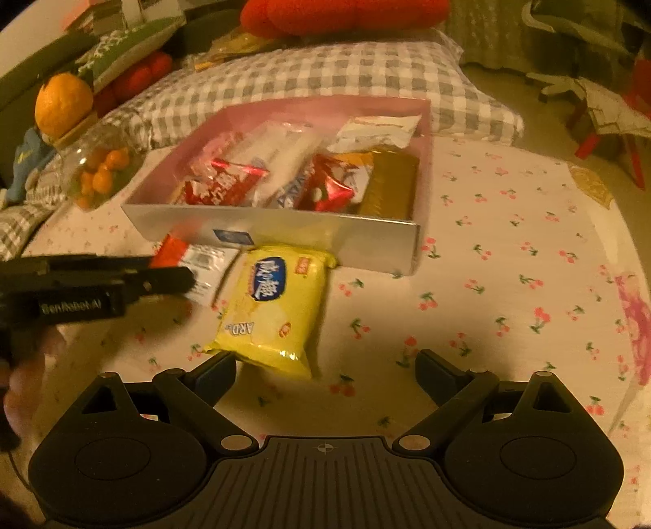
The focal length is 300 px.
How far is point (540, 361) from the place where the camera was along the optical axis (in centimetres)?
14.0

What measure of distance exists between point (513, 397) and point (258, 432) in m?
0.12

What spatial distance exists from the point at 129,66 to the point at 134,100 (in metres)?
0.12

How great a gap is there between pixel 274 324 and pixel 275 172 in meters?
0.14

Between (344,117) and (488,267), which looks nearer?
(488,267)

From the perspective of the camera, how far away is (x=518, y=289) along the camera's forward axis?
0.17 m

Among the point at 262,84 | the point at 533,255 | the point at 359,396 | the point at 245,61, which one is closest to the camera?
the point at 359,396

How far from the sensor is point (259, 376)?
0.17 meters

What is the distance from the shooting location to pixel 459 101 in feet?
0.89

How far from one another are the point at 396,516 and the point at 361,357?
5.00 inches

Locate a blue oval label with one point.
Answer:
(270, 278)

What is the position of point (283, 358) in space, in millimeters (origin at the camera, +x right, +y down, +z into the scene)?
(-22, 40, 152)

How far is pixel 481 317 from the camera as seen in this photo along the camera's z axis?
0.16 meters

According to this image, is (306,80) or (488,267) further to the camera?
(306,80)

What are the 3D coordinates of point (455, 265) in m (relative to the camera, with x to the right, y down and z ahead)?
(0.085, -0.010, 0.189)

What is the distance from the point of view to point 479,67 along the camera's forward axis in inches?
53.96

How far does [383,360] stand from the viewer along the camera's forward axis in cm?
16.0

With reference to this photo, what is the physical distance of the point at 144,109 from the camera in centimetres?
38.2
